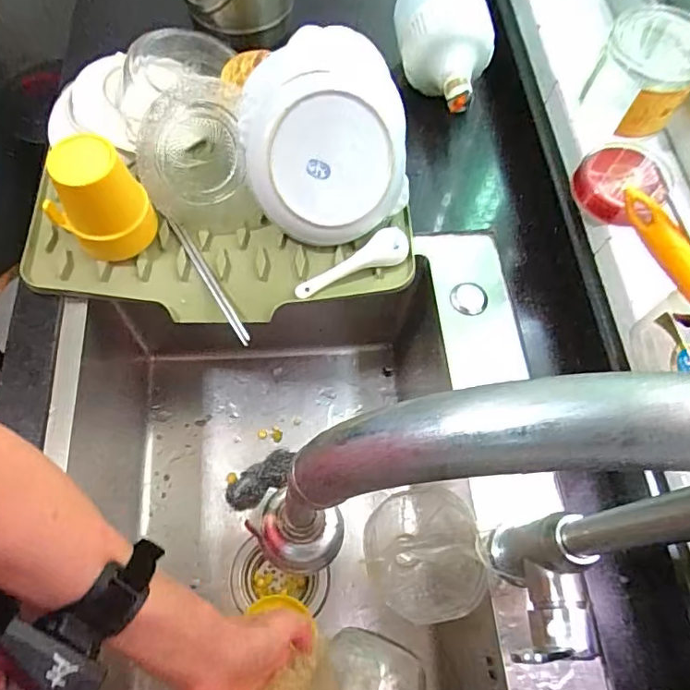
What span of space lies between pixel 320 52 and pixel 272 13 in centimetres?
17.8

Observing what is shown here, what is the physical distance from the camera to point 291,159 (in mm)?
501

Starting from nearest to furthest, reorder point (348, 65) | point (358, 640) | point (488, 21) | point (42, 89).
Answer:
point (358, 640), point (348, 65), point (488, 21), point (42, 89)

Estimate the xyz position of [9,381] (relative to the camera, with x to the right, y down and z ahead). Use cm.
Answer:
(-31.7, 3.4, 47.2)

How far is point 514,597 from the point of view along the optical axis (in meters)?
0.423

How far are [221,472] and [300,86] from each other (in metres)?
0.434

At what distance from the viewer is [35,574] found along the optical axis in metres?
0.296

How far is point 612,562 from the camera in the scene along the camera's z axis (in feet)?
1.416

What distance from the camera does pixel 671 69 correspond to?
1.547 ft

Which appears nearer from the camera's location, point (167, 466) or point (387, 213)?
point (387, 213)

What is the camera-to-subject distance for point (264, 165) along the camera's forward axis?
0.509 meters

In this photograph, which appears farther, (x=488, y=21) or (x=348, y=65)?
(x=488, y=21)

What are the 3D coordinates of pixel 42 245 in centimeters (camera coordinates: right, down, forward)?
(-32.0, -10.5, 53.7)

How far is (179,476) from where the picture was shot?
2.062 ft

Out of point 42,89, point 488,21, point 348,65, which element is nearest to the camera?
point 348,65

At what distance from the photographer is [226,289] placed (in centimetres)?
53.4

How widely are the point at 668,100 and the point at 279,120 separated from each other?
1.108 feet

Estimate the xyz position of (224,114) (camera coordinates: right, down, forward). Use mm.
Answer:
(-117, -221, 509)

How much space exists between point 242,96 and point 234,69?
0.054 m

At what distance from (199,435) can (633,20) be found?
0.602 metres

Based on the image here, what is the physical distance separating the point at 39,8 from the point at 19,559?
4.964ft

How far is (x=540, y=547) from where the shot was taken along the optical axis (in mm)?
370

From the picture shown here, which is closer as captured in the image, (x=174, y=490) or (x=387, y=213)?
(x=387, y=213)
